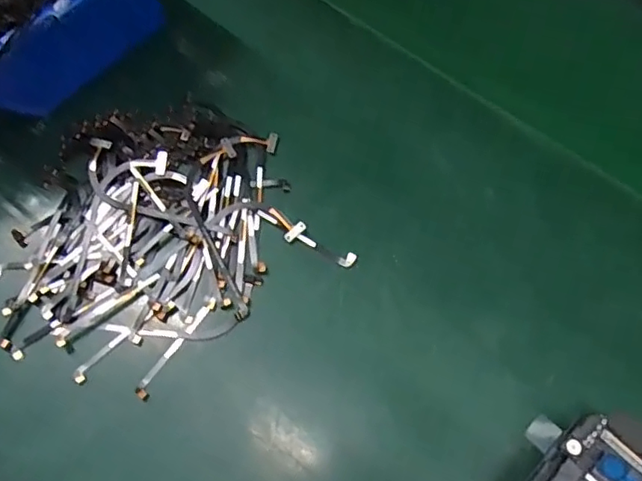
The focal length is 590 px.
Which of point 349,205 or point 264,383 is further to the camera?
point 349,205

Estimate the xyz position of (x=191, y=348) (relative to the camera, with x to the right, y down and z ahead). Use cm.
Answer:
(-5.6, 4.7, 25.6)

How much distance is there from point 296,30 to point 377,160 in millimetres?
109

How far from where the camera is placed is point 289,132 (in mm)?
301

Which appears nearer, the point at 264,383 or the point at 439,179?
the point at 264,383

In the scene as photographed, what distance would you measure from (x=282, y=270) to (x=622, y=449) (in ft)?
0.491

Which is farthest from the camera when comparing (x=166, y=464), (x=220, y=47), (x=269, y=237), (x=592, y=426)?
(x=220, y=47)

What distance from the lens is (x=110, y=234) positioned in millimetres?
274

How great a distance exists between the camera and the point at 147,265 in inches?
10.64

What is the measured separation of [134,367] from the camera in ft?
0.831

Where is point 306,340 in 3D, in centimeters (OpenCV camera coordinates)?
(-0.6, 4.3, 25.6)

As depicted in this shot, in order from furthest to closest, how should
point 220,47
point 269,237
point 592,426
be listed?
point 220,47
point 269,237
point 592,426

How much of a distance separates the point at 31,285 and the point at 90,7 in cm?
13.0

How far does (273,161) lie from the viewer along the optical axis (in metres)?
0.292

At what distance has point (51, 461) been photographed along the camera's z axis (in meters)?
0.237

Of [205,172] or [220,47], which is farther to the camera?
[220,47]

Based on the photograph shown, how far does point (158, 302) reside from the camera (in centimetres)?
26.3

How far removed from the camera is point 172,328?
0.854 feet

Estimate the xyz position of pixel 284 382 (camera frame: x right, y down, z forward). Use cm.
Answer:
(-1.5, 6.0, 24.7)

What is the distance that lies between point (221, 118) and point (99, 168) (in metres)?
0.065

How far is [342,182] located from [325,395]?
102 millimetres

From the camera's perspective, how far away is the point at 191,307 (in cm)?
26.3

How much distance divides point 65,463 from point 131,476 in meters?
0.028
